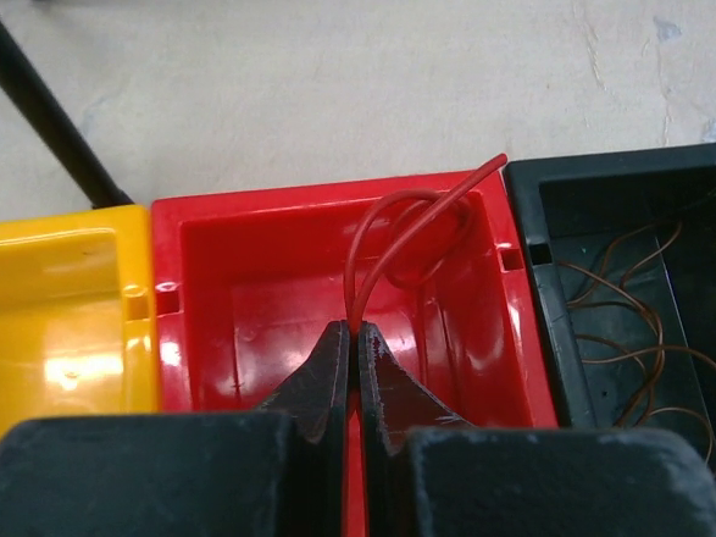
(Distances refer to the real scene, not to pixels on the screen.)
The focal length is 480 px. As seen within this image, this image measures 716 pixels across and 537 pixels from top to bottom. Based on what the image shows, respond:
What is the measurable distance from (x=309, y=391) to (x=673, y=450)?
0.066 m

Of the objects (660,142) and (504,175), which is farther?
(660,142)

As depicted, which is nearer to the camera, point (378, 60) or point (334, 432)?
point (334, 432)

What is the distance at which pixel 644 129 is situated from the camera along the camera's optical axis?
10.54 inches

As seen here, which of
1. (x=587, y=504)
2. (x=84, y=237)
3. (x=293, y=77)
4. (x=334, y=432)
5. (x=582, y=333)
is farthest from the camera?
(x=293, y=77)

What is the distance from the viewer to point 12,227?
0.152 meters

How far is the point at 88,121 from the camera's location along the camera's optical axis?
246 mm

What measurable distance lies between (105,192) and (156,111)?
0.068 m

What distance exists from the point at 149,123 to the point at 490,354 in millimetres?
203

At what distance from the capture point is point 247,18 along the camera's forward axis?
0.267 m

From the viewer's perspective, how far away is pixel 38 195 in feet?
0.769

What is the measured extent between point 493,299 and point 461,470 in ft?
0.454

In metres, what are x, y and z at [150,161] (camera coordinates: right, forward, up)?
(-0.105, 0.243, 0.054)

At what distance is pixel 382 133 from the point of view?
25.6 cm

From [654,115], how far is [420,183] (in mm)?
190

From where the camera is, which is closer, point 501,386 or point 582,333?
point 501,386

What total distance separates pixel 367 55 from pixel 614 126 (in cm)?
14.3

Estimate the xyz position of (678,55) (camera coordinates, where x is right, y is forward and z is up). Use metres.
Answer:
(0.190, 0.282, 0.126)

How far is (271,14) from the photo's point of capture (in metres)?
0.269

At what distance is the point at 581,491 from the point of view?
30 mm

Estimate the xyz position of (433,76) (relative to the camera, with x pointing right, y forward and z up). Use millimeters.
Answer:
(42, 267, 106)

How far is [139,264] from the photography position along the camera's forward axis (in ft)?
0.496

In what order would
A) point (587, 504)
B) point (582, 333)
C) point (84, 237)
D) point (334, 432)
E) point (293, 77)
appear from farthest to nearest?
1. point (293, 77)
2. point (582, 333)
3. point (84, 237)
4. point (334, 432)
5. point (587, 504)
